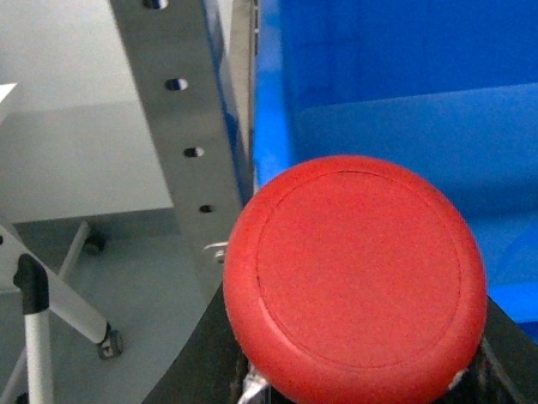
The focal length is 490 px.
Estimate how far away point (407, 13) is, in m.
0.439
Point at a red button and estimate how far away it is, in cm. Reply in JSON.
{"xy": [356, 279], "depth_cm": 6.3}
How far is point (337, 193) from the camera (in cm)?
6.9
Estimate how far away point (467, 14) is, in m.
0.443
